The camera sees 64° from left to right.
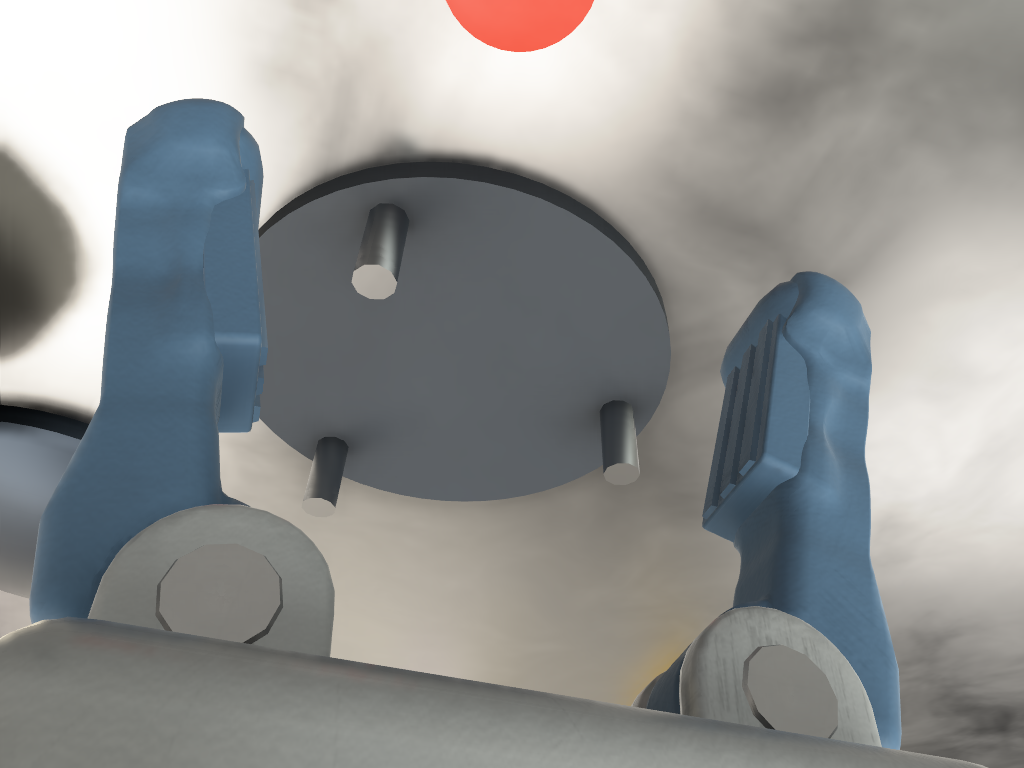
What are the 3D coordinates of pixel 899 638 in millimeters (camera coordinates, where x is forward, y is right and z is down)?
(419, 199, 131)

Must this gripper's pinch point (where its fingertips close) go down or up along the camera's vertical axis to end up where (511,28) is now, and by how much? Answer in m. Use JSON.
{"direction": "up", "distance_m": 0.062}

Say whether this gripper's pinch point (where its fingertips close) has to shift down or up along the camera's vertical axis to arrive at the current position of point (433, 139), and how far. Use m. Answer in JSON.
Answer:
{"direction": "up", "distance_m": 0.047}

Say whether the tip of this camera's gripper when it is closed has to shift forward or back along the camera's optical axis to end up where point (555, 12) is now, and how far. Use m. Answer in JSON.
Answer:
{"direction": "forward", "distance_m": 0.064}

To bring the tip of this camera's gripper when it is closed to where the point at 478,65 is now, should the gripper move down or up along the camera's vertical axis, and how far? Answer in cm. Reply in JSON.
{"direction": "up", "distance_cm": 6.2}

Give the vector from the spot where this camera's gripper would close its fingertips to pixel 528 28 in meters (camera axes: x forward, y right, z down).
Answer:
(0.067, 0.003, -0.062)

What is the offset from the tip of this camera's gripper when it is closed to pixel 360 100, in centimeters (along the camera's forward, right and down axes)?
(9.5, -4.1, -5.5)

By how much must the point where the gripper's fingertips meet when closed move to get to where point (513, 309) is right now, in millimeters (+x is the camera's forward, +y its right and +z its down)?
(135, 0, -4)

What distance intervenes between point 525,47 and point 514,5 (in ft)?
0.037

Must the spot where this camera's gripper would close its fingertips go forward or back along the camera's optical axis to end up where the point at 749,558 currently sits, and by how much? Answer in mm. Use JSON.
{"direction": "back", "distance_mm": 24}

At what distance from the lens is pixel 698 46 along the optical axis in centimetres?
20.4

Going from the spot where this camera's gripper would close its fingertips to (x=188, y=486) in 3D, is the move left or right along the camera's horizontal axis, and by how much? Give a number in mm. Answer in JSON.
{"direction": "left", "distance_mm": 29}

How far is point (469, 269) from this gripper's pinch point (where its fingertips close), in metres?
0.126

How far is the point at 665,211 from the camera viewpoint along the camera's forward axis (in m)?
0.239

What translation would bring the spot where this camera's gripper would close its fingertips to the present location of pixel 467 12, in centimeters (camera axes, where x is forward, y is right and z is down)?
(6.6, -1.1, -6.5)

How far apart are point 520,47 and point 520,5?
0.036ft

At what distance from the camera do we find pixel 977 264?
24.9 cm

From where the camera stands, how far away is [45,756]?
40mm

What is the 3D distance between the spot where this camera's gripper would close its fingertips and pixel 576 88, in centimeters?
10.9

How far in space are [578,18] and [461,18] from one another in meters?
0.027
